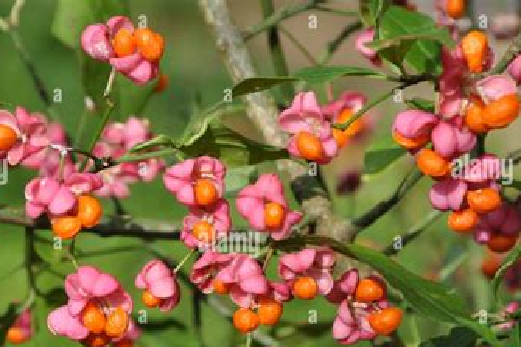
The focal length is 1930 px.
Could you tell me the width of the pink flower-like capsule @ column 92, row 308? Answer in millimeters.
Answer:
Approx. 15 mm
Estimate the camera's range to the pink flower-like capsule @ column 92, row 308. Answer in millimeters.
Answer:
Approx. 382 mm
